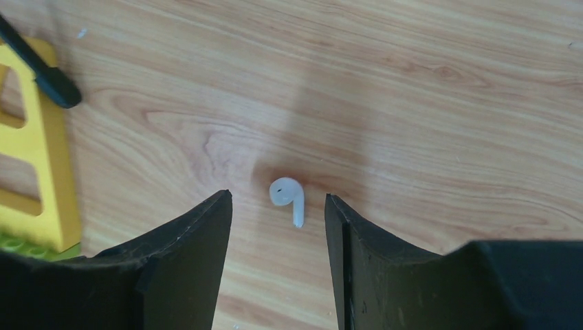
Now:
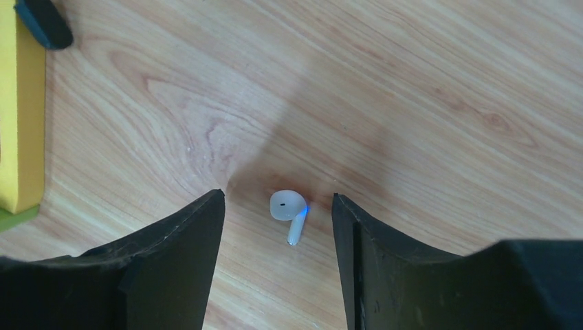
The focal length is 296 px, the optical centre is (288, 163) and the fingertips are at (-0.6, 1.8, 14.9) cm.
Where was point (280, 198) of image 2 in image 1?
[277, 185]
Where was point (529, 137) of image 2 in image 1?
[480, 79]
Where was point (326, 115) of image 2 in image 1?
[299, 105]
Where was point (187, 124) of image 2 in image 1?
[186, 142]
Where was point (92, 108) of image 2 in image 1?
[107, 149]
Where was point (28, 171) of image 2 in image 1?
[66, 213]
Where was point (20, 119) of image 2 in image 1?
[53, 171]
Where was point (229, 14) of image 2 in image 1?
[199, 42]
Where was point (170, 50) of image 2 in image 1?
[159, 84]
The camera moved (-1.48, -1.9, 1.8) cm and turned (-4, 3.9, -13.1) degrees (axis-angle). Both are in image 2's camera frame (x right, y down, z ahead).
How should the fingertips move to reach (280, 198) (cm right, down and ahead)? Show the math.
Same point in image 1: (277, 185)
Lens distortion: small
With the camera's turn undone = (277, 185) rotated by (4, -3.9, 13.1) degrees = (255, 159)
Shift in y = 159 - 198 = -39 px
Pixels from centre = 159 - 163 = -4 px
Depth = (focal length * move down - pixels from centre * move ahead) / shift = (296 * (-1.9) - (-4) * 1.8) / (-39) = (-562.4 - (-7.2)) / (-39) = -555.2 / (-39) = 14.2 cm
Right of the camera = (x - centre x) * depth / focal length = (280 - 288) * 14.2 / 296 = -0.4 cm
Down from the camera = (y - centre y) * depth / focal length = (198 - 163) * 14.2 / 296 = 1.7 cm
Offset = (right, down, depth) - fingertips = (-0.4, 1.7, 14.2) - (-0.6, 1.8, 14.9) = (0.2, -0.1, -0.7) cm
Between the fingers? yes
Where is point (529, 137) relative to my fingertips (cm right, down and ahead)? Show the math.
Same point in image 1: (480, 79)
Lens distortion: small
With the camera's turn undone = (480, 79) rotated by (4, -3.9, 13.1) degrees = (471, 103)
Shift in x = 471 - 529 = -58 px
Pixels from centre = 471 - 288 = 183 px
Depth = (focal length * move right - pixels from centre * move ahead) / shift = (296 * (-1.48) - 183 * 1.8) / (-58) = (-438.08 - 329.4) / (-58) = -767.48 / (-58) = 13.2 cm
Right of the camera: about 10.9 cm
Down from the camera: about -1.2 cm
Offset = (right, down, depth) - fingertips = (10.9, -1.2, 13.2) - (-0.6, 1.8, 14.9) = (11.5, -3.0, -1.7) cm
Between the fingers? no
